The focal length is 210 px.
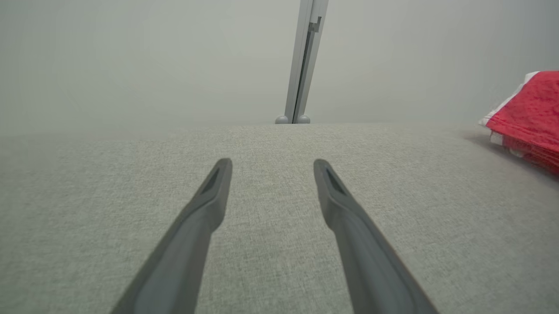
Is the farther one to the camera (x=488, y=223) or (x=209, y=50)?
(x=209, y=50)

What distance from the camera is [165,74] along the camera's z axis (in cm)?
49.0

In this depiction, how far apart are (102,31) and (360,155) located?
0.545m

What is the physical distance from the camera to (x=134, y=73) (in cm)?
47.4

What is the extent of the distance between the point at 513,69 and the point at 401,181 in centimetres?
91.5

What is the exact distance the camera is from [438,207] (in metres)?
0.205

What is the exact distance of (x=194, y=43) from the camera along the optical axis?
1.538 ft

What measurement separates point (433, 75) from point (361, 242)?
2.632 feet

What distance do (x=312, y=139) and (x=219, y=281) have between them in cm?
21.2

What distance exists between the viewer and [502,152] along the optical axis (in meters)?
0.330

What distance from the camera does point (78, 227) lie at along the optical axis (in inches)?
6.11

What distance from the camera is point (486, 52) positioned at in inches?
25.64

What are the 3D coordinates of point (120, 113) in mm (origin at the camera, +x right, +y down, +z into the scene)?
(-390, -95, 517)

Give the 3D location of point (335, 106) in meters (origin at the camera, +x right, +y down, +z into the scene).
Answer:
(0.174, -0.138, 0.653)

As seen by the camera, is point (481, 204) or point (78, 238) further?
point (481, 204)

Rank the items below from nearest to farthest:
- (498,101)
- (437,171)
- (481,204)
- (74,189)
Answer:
(74,189), (481,204), (437,171), (498,101)

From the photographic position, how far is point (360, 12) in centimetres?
51.2

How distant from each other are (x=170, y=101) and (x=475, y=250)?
59.8 cm

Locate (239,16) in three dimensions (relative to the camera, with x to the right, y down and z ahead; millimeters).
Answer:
(-85, -295, 458)

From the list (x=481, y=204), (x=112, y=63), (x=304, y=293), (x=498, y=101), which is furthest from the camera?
(x=498, y=101)

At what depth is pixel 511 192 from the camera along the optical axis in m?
0.238

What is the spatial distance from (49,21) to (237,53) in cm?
37.0

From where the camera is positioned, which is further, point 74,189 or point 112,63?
point 112,63
